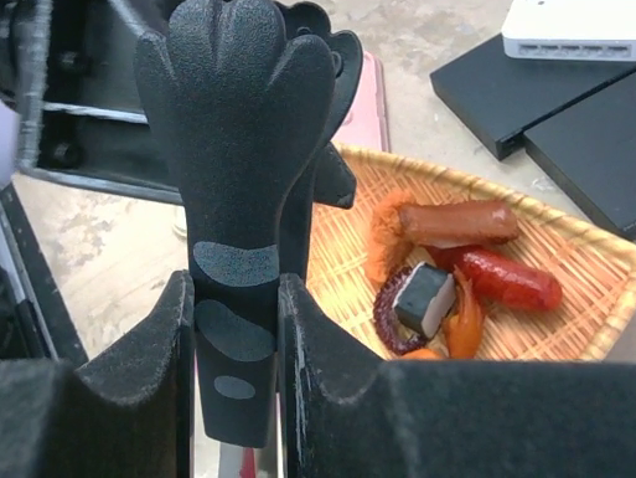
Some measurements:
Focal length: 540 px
> Tell me how far it is between the wicker tray at 600,266 and the food at 510,282. Tell me briefly.
Between the wicker tray at 600,266 and the food at 510,282, the distance is 5.1 cm.
> Test: the food at 510,282 width greater than 1 cm? Write 1 for yes and 0 for no.
1
> Distance of the wicker tray at 600,266 from the lens? Tell me briefly.
Looking through the camera, the wicker tray at 600,266 is about 31.8 cm away.
